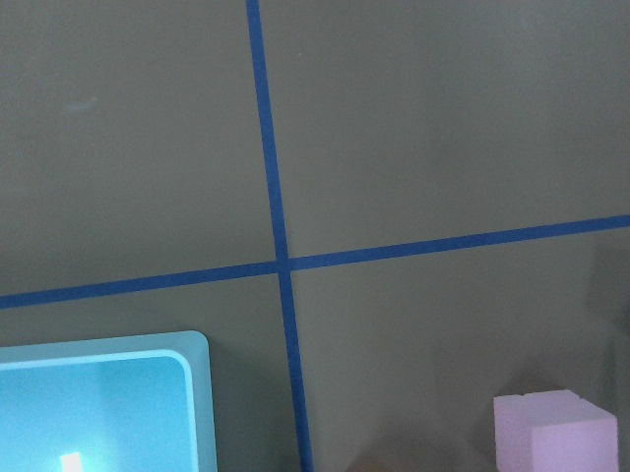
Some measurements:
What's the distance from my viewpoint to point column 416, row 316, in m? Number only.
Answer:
0.375
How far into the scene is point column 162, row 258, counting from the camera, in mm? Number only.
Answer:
363
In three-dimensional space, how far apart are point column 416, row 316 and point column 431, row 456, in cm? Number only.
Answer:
11.7
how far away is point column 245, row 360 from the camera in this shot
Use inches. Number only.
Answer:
14.5
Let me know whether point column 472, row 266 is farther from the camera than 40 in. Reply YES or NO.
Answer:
NO
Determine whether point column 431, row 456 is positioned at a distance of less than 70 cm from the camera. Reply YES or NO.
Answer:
YES
